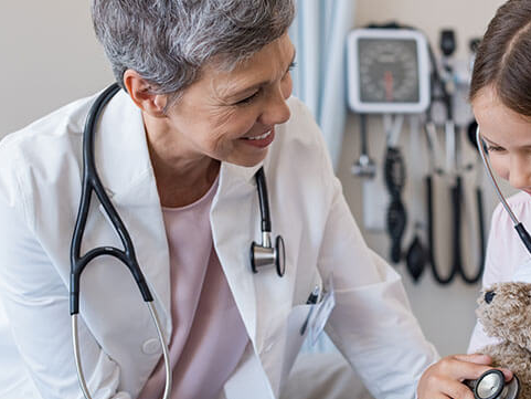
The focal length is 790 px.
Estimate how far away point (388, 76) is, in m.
2.229
